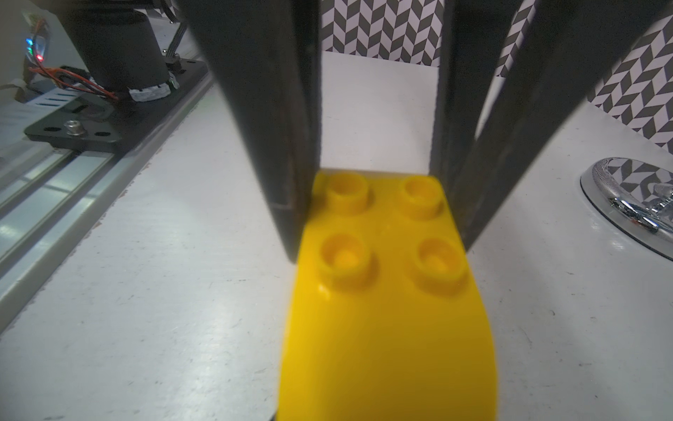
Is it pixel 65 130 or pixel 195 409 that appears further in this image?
pixel 65 130

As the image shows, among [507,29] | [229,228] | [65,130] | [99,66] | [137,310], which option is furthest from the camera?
[99,66]

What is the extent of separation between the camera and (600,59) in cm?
3.6

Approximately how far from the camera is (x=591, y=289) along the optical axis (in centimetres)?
17.0

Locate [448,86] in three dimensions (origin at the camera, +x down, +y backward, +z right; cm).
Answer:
(-3.4, -7.0, 3.3)

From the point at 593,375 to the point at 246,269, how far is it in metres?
0.210

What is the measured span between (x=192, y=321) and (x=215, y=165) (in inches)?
4.91

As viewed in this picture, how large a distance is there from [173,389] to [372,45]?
0.541 meters

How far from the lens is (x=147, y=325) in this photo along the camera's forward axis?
0.118 meters

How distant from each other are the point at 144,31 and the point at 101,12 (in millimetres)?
26

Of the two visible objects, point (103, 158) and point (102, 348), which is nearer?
point (102, 348)

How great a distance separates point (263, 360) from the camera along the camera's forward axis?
0.114 metres

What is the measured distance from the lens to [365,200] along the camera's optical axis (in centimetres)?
6.4

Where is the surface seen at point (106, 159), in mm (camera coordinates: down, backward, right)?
(-37, -190, -177)

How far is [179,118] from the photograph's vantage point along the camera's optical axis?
9.56 inches

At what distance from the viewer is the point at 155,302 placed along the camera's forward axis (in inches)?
4.97

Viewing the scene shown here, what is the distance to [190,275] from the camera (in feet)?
0.453

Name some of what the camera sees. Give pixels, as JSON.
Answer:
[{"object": "yellow brick", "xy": [386, 329]}]
